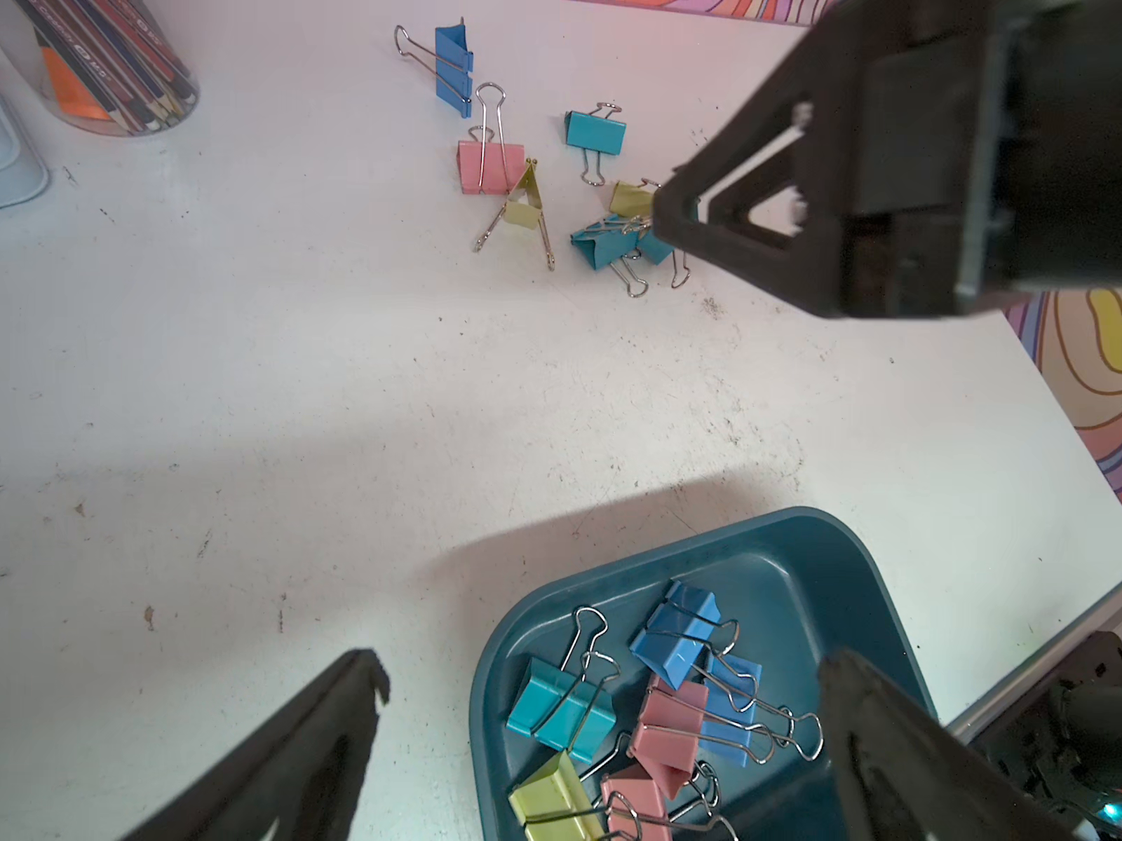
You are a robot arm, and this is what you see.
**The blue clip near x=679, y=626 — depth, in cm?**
28.8

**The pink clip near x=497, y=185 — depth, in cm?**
37.7

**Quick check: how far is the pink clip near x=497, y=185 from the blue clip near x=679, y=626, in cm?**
33.3

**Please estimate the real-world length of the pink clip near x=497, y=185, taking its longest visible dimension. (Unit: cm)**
5.2

